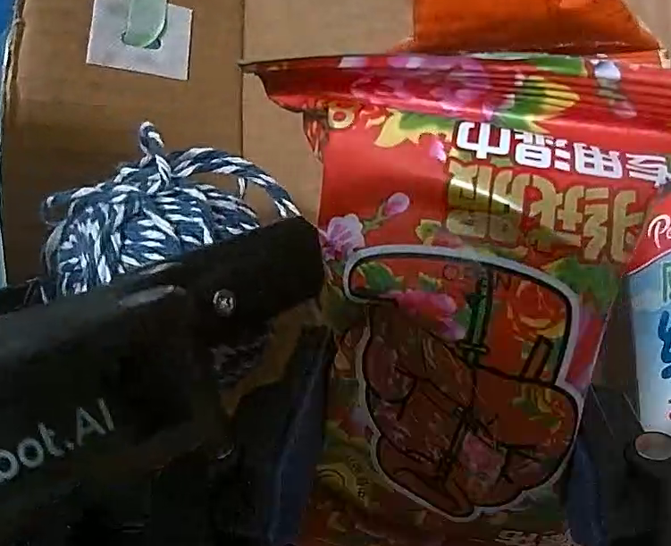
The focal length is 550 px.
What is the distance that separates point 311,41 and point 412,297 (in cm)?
12.2

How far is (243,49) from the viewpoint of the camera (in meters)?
0.192

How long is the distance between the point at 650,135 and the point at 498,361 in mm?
43

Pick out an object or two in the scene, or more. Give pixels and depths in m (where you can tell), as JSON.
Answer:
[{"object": "red snack bag", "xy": [482, 307], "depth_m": 0.086}, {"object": "yarn ball", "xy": [151, 218]}]

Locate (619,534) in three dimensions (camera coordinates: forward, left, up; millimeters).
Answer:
(64, -38, -39)

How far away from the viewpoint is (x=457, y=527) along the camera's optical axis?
0.097 m

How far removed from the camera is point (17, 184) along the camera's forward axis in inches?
5.27

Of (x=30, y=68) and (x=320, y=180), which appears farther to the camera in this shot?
(x=320, y=180)

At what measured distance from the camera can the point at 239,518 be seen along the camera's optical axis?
2.87 inches

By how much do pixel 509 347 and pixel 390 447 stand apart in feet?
0.099

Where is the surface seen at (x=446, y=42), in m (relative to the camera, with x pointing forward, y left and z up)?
(0.108, -0.023, 0.049)

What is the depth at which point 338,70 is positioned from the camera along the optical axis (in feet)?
0.290

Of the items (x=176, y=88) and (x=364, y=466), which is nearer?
(x=364, y=466)

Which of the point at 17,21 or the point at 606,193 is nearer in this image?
the point at 606,193

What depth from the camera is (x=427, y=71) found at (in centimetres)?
8.2

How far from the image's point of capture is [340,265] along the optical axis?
0.318 feet

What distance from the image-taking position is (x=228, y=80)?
0.186 metres
